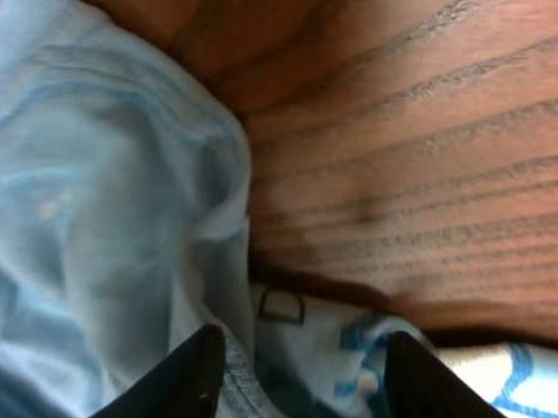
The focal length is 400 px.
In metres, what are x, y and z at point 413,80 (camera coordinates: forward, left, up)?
(0.093, -0.032, 0.031)

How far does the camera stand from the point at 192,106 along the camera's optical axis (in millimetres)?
100

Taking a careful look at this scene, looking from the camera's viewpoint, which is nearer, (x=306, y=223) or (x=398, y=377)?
(x=398, y=377)

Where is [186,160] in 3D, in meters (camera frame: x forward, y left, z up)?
(0.106, 0.024, 0.013)

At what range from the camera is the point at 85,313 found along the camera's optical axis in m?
0.114

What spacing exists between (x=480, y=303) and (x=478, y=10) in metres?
0.085

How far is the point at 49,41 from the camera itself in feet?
0.316

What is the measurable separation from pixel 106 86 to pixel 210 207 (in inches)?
1.55

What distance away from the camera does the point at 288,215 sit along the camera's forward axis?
0.380ft

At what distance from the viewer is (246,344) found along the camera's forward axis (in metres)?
0.117

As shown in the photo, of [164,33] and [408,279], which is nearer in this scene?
[164,33]

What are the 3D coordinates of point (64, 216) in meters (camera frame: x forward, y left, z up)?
(0.111, 0.058, -0.002)

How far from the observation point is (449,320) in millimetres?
125

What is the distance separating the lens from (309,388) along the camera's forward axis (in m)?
0.121

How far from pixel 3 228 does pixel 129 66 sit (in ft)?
0.195

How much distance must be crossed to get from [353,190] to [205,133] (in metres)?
0.042

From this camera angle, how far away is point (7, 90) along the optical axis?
10.1 cm

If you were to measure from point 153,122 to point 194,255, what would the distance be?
37 mm

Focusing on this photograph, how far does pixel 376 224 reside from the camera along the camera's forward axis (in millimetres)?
113

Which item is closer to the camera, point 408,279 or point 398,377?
point 398,377

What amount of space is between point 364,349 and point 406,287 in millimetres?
23
